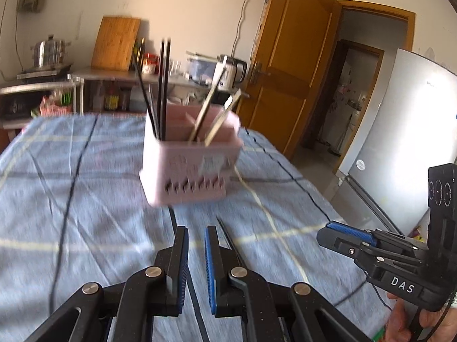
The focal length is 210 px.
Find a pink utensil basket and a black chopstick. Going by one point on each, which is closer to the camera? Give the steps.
Pink utensil basket: at (179, 170), depth ≈ 30.0 cm
Black chopstick: at (162, 111), depth ≈ 24.8 cm
Compare the depths: 24.8 < 30.0
Closer to the camera: black chopstick
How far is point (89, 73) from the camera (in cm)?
104.8
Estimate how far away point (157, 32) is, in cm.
127.6
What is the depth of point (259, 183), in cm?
43.7
